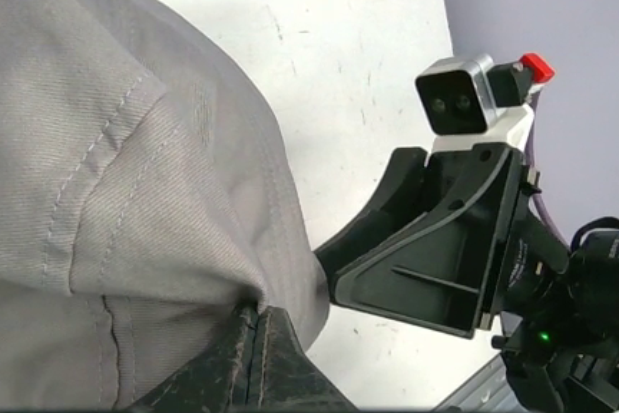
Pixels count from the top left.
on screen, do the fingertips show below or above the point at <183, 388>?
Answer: Above.
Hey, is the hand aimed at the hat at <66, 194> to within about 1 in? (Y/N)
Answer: N.
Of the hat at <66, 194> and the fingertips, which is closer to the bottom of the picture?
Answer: The fingertips.
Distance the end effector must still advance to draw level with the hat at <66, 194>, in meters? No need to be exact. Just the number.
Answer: 0.02
